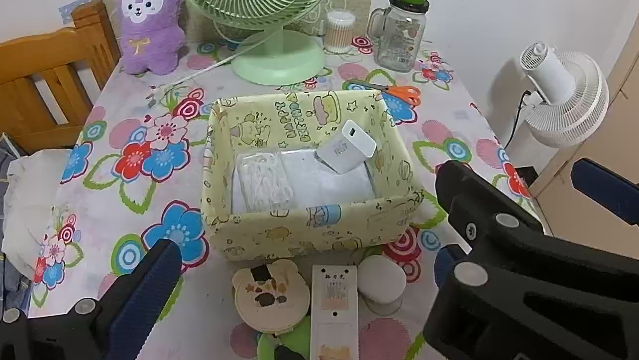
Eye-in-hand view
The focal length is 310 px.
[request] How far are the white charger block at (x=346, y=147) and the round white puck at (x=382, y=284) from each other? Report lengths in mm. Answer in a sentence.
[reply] The actual distance between the white charger block and the round white puck is close to 155mm.
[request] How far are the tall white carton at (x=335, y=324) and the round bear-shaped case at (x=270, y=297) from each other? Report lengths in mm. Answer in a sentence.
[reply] The actual distance between the tall white carton and the round bear-shaped case is close to 69mm.
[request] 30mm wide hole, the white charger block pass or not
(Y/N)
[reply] N.
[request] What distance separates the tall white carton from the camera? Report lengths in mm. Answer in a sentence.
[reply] The tall white carton lies at roughly 246mm from the camera.
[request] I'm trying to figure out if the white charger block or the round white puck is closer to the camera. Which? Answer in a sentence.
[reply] Of the white charger block and the round white puck, nearest the camera position is the round white puck.
